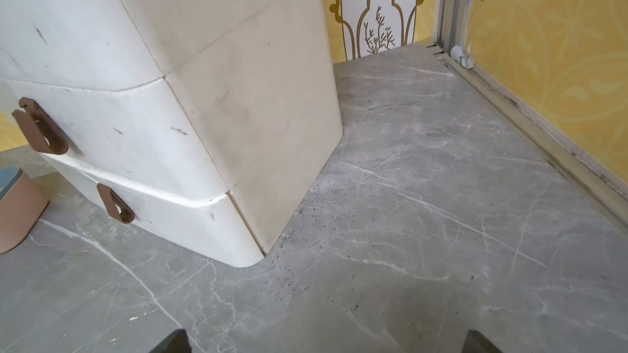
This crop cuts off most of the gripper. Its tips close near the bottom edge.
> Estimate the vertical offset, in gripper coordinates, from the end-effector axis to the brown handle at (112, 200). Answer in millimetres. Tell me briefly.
It's 33 millimeters down in the gripper's frame.
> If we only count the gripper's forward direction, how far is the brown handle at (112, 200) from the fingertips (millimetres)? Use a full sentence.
Measured along the approach axis, the fingertips are short of the brown handle at (112, 200) by 148 millimeters.
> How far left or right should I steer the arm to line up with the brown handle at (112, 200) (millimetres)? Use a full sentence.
Measured sideways from the fingers, the position of the brown handle at (112, 200) is 181 millimeters left.
